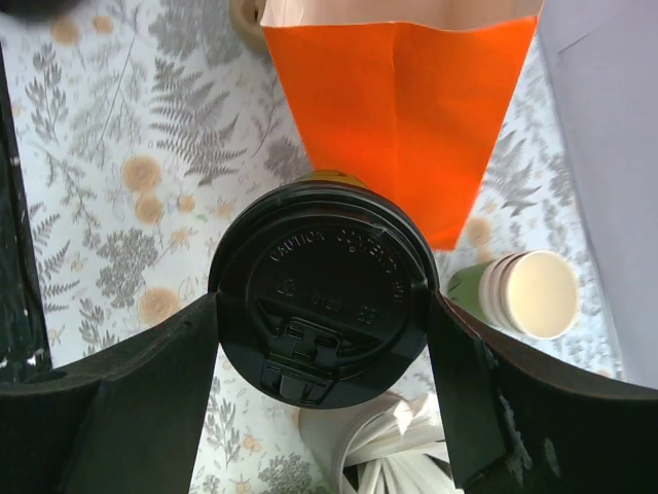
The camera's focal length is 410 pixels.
Query: is pixel 604,328 closer than 1500mm to the camera
Result: yes
Query: Estimate how far from the lens pixel 346,263 is.
Result: around 138mm
Query: Quick sanity check: pixel 213,68 more than 1000mm out from the camera?
Result: no
Query: What's the range from the camera to pixel 226,430?
Result: around 441mm
Query: Which is nearer in depth, pixel 48,444 or pixel 143,386?
Result: pixel 48,444
Query: Is pixel 170,443 at less than 50mm from the camera?
Result: no
Query: Let me check the distance from pixel 213,68 to pixel 48,444.
Result: around 496mm
